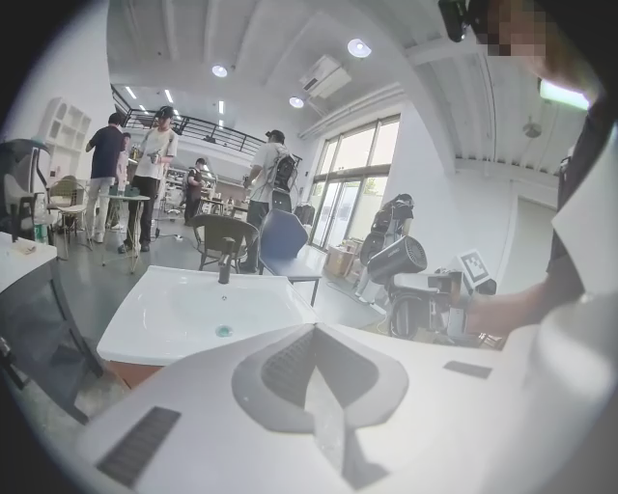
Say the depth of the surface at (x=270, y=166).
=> 1.40 m, roughly.
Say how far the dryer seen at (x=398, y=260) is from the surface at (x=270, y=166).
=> Straight line: 1.57 m.
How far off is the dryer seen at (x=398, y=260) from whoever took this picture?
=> I'd say 0.24 m.
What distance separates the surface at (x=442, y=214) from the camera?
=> Roughly 1.88 m from the viewpoint.
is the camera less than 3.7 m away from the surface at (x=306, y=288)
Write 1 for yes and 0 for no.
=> 1
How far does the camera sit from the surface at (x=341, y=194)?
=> Looks like 4.38 m.
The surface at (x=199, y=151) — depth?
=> The camera is 4.06 m from the surface at (x=199, y=151).
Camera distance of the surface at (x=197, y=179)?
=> The depth is 2.82 m.
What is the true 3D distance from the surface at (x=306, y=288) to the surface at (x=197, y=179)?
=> Close to 3.57 m.
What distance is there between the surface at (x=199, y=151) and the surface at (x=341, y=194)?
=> approx 5.43 m
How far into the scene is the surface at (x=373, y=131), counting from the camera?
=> Depth: 3.54 m.
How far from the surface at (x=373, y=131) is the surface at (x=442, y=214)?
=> I'd say 3.44 m.
